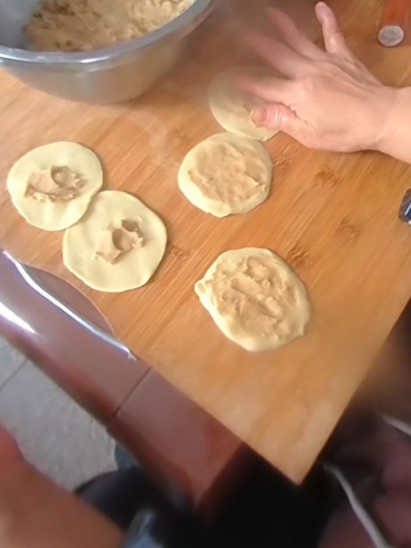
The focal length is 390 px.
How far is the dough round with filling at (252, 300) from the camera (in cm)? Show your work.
Edges: (221, 254), (291, 342)
True span ≈ 9.1 cm
Span in pixels = √((291 - 221)² + (342 - 254)²) = 112 px
Distance from the camera = focal length × true span / span in pixels = 390 × 9.1 / 112 = 31.7 cm
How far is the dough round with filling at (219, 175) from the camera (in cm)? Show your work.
Edges: (177, 175), (272, 175)
True span ≈ 8.4 cm
Span in pixels = 272 - 177 = 95 px
Distance from the camera = focal length × true span / span in pixels = 390 × 8.4 / 95 = 34.5 cm
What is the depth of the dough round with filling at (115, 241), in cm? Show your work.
Edges: (149, 208), (83, 283)
True span ≈ 8.2 cm
Span in pixels = √((149 - 83)² + (283 - 208)²) = 100 px
Distance from the camera = focal length × true span / span in pixels = 390 × 8.2 / 100 = 32.0 cm
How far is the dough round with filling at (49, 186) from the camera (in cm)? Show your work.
Edges: (6, 184), (103, 184)
True span ≈ 8.2 cm
Span in pixels = 103 - 6 = 97 px
Distance from the camera = focal length × true span / span in pixels = 390 × 8.2 / 97 = 33.0 cm
